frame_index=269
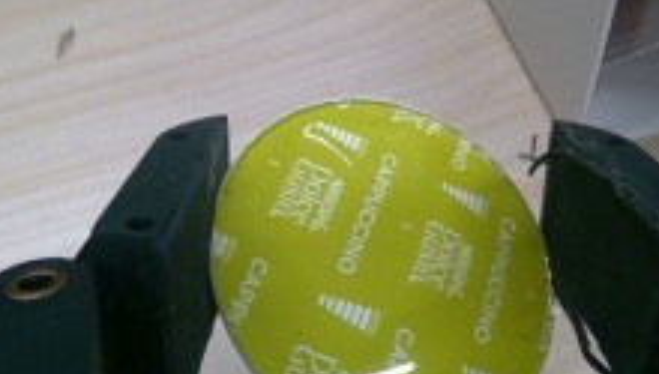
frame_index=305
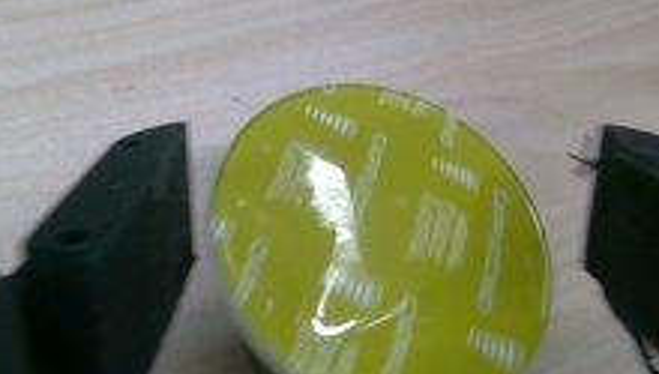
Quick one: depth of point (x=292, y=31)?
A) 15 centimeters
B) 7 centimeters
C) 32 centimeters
A

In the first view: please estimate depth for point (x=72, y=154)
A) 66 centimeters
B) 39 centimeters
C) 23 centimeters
C

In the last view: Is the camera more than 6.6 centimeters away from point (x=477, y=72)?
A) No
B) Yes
B

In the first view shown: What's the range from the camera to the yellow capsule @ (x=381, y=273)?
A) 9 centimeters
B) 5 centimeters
A

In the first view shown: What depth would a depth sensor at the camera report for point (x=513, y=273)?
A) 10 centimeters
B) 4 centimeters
A

